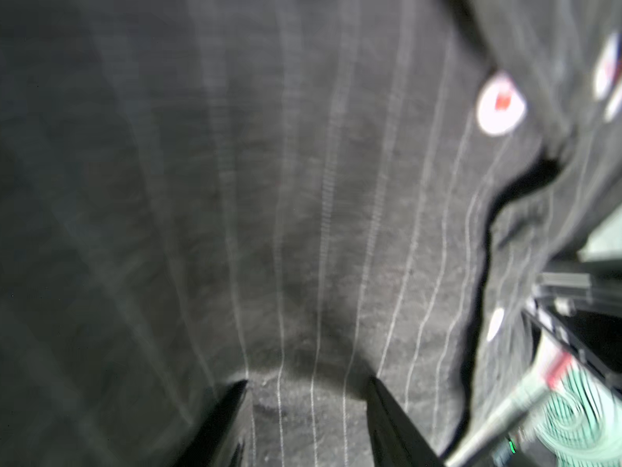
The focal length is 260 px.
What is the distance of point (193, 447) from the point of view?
0.201 ft

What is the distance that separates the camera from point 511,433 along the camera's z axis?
0.422 meters

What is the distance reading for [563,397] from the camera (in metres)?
0.607

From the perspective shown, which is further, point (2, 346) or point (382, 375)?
point (382, 375)

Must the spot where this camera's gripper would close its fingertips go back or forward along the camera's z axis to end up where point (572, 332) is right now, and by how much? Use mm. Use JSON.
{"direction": "forward", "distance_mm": 59}

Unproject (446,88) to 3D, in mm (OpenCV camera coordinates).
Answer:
(34, -34, 66)

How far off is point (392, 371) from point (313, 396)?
0.039 meters

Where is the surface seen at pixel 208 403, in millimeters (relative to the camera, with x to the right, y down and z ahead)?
(-32, 50, 81)

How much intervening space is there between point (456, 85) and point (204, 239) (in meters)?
0.074

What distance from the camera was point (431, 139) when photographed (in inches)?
2.80

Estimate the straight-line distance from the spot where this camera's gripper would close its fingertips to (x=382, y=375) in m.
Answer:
0.040

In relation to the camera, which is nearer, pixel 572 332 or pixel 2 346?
pixel 2 346

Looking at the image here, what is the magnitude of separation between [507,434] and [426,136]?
0.546 meters

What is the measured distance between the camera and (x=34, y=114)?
0.046 metres

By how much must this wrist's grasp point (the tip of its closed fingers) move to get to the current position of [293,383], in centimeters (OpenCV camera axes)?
(-0.5, -0.1, 0.3)

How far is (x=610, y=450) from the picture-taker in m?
0.557

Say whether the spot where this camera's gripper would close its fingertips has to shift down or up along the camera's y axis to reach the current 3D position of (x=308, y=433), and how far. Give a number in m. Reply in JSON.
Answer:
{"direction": "down", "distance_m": 0.023}

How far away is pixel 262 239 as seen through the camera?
7.6cm

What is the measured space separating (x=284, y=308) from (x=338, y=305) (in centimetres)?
2.0

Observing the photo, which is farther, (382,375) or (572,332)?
(572,332)

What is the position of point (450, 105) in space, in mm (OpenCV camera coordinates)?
(36, -31, 69)

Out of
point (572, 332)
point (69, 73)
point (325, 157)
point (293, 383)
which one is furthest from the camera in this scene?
point (572, 332)

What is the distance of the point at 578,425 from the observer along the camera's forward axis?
59.5cm

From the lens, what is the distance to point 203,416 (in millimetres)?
80

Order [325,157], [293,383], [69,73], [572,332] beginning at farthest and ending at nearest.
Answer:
[572,332] → [293,383] → [325,157] → [69,73]

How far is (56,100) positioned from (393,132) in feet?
0.227

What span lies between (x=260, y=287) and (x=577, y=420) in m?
0.894
